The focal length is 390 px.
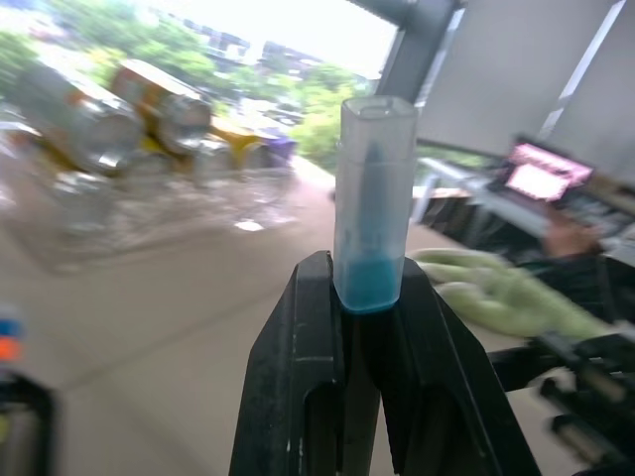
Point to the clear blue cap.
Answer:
[373, 204]

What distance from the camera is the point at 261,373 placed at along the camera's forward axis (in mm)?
61

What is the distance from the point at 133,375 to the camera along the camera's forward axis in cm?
24.5

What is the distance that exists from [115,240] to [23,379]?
5.61 inches

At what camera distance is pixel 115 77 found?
1.314 ft

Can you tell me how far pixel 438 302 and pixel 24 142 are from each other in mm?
370

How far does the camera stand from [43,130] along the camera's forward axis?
307mm

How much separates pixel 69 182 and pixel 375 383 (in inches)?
11.77

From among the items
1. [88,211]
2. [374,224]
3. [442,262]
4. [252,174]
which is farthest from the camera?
[442,262]

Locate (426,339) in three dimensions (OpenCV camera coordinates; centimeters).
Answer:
(1.8, 1.6, 6.3)

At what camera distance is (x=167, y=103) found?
0.36m

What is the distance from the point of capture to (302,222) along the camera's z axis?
54.2 centimetres

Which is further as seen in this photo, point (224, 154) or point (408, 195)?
point (224, 154)

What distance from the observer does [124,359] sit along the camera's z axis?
0.25 meters

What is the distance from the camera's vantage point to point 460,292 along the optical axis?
0.46 m

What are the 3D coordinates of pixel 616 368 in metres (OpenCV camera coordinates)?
(0.129, 0.056, 0.167)

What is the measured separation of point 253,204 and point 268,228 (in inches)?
1.40

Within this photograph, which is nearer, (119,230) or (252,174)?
(119,230)
